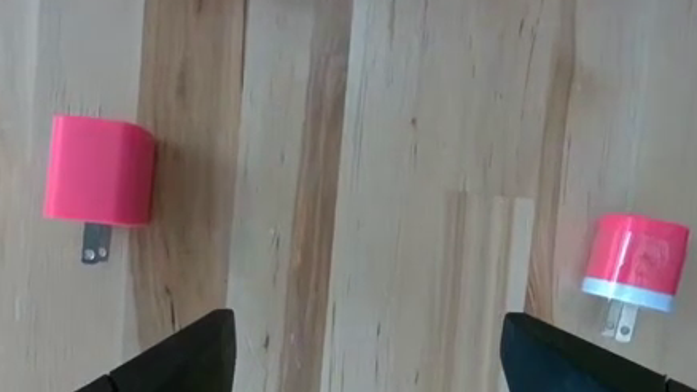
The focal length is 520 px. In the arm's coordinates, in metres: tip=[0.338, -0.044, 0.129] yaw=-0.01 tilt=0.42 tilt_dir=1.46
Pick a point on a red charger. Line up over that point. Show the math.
Red charger: pixel (99, 193)
Spot straight below the gripper: (335, 315)
Gap right in the image: about -0.089 m
Gap up in the image: about 0.046 m
Image right, in the arm's axes = (cos(yaw), sin(yaw)) = (cos(-0.01), sin(-0.01)) = (1.000, -0.010)
Image up, in the arm's axes = (-sin(yaw), cos(yaw)) = (0.010, 1.000)
Move = gap right * image right + gap up * image up = -0.089 * (1.000, -0.010) + 0.046 * (0.010, 1.000) = (-0.089, 0.047) m
New position = tip + move = (0.338, -0.044) + (-0.089, 0.047) = (0.249, 0.003) m
Distance to move = sqrt((-0.089)^2 + 0.047^2) = 0.101 m
Lined up to begin with (within 0.02 m)? 0.101 >= 0.02, so no
